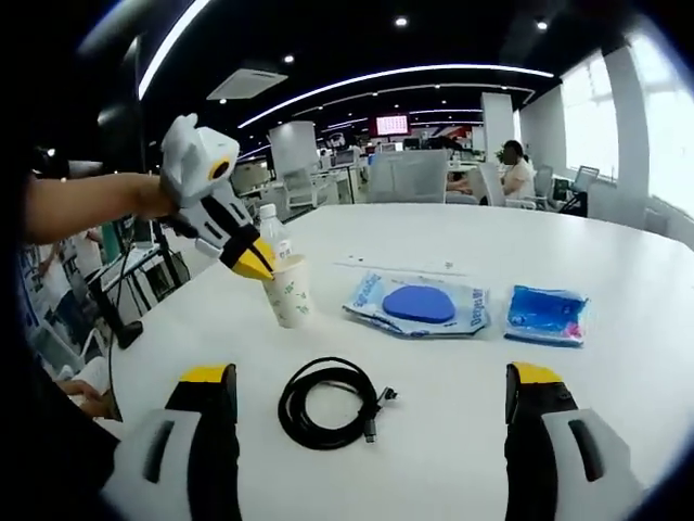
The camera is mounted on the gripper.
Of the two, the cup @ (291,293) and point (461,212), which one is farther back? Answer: Point (461,212).
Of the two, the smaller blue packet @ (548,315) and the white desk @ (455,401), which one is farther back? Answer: The smaller blue packet.
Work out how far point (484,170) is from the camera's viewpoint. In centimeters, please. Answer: 147 cm.
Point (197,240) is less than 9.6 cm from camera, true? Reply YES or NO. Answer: NO.
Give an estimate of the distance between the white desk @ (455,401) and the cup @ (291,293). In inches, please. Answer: 9 in.
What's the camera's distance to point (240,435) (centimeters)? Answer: 18 cm.
